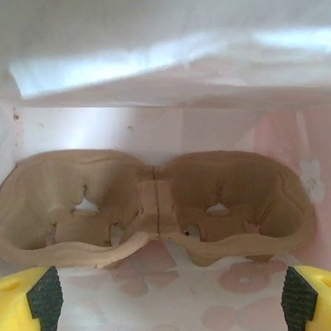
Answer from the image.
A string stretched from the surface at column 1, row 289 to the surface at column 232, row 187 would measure 234 mm.
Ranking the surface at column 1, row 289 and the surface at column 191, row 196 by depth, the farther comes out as the surface at column 191, row 196.
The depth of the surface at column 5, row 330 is 67 mm.
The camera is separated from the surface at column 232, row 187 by 293 mm.
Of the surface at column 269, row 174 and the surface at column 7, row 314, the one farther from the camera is the surface at column 269, row 174.
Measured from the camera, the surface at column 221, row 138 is 319 mm away.
